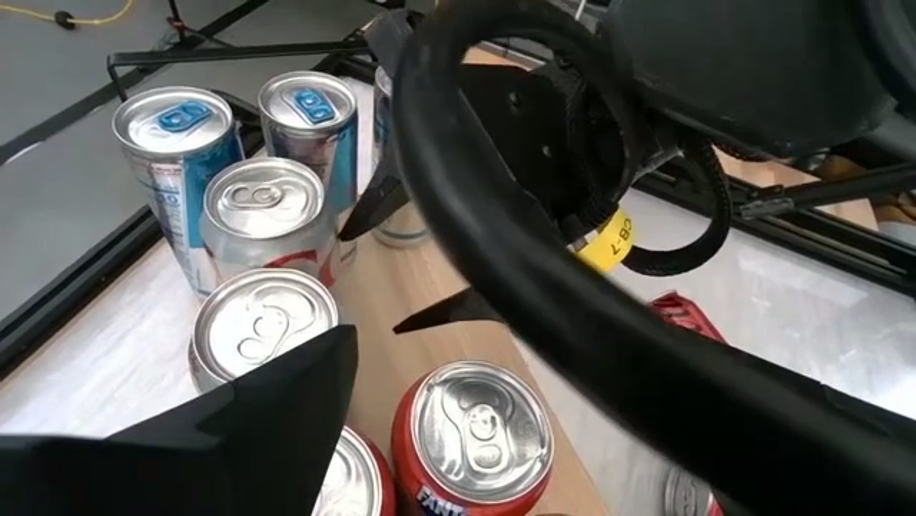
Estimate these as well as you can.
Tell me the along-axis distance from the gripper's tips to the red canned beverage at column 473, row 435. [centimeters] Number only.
4.1

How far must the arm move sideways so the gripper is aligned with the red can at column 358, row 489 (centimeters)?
left 4.4

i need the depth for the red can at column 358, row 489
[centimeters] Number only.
15.2

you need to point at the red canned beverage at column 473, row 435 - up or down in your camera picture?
down

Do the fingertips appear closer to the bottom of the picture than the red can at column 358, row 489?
no

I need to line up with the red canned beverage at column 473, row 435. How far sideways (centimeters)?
left 0.6

